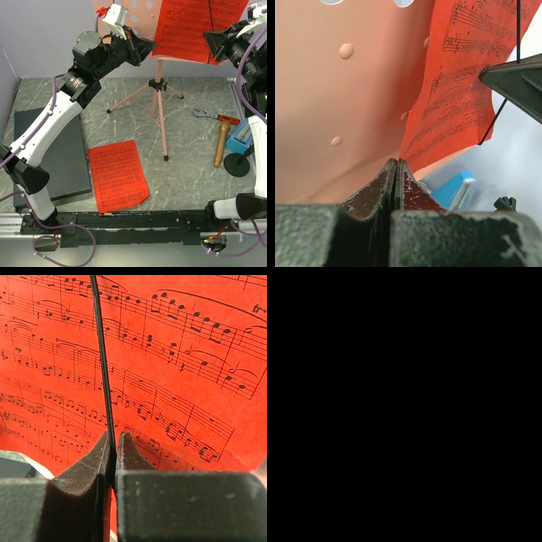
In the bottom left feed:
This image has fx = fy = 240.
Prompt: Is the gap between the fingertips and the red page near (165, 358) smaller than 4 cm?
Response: No.

